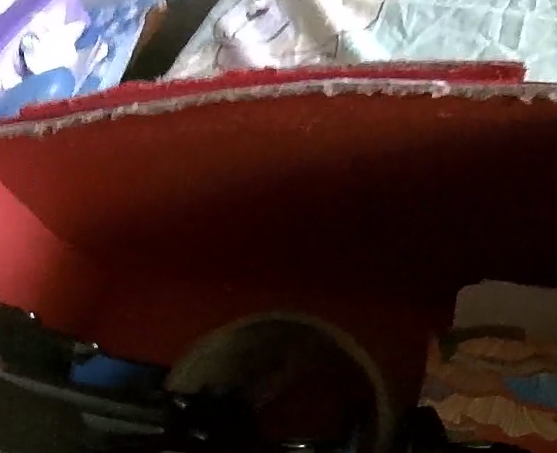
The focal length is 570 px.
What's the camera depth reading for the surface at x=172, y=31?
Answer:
23.3 inches
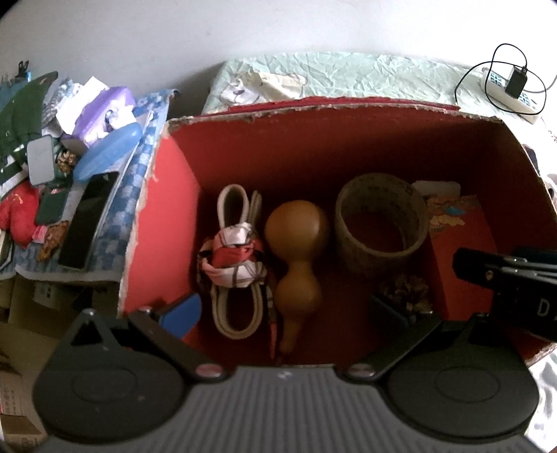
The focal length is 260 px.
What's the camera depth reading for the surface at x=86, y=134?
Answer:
13.2 inches
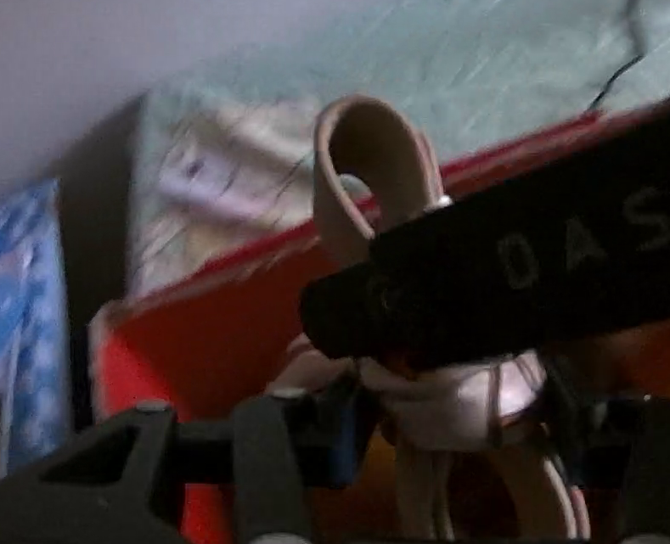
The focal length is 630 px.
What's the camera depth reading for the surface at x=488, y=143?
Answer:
17.6 inches
